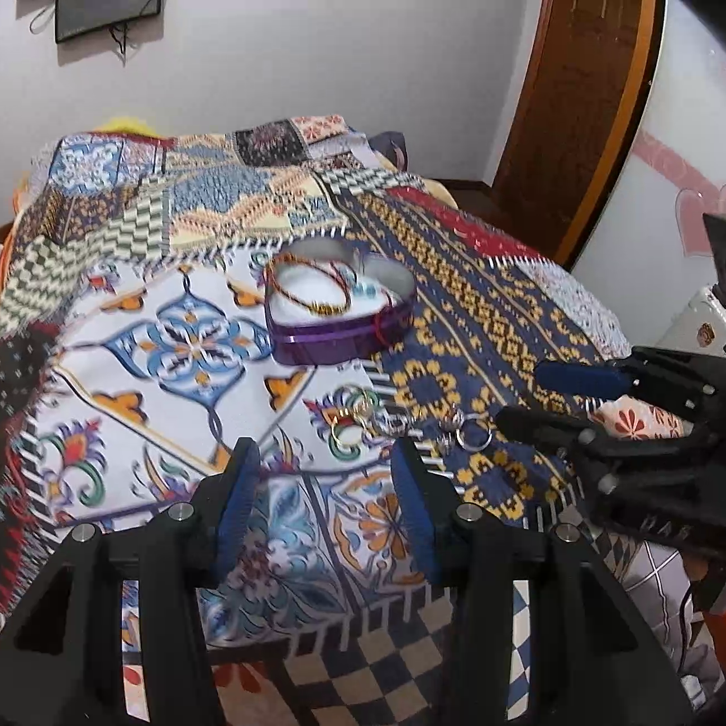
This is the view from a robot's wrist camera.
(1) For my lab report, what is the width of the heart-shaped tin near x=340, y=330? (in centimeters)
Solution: 8.7 cm.
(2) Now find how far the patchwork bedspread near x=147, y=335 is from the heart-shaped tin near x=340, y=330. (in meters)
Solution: 0.117 m.
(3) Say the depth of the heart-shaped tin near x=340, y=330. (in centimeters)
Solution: 19.1 cm.
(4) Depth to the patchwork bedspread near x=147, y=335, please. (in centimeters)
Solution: 19.0 cm.
